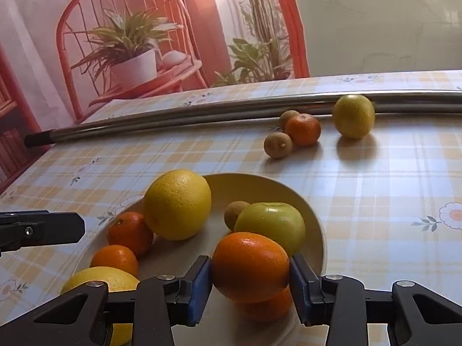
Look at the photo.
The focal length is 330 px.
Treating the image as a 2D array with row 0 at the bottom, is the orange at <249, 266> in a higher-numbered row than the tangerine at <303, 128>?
no
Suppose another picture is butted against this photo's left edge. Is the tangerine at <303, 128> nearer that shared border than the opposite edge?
no
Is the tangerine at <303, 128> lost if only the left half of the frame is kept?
yes
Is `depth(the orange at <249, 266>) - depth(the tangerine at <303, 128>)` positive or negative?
negative
